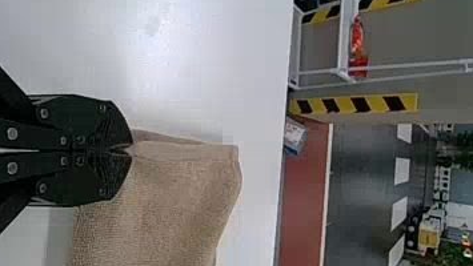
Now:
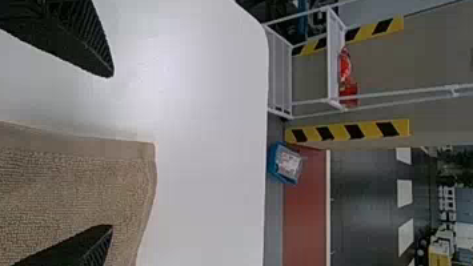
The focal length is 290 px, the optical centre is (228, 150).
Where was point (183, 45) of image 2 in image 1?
out of view
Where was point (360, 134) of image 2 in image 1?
[366, 108]
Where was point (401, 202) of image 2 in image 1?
[398, 180]
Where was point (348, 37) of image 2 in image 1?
[362, 6]
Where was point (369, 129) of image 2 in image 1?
[376, 103]
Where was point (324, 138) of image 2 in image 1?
[329, 111]
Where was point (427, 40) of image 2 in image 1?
[445, 11]
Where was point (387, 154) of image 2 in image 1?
[388, 132]
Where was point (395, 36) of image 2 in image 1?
[411, 6]
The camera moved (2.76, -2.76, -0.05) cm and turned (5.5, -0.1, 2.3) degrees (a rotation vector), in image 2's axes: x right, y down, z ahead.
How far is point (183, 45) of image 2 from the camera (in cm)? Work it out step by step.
Match in image 1: out of view, so can't triangulate
Depth by eye ≈ 31.3 cm
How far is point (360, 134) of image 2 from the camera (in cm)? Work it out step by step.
Match in image 1: (366, 108)
Lens distortion: small
Without the rotation = (366, 108) rotated by (-5.5, 0.1, -2.3) degrees = (364, 131)
Parallax in x = 364 - 360 = 4 px, too small to triangulate
Depth by eye ≈ 180.4 cm
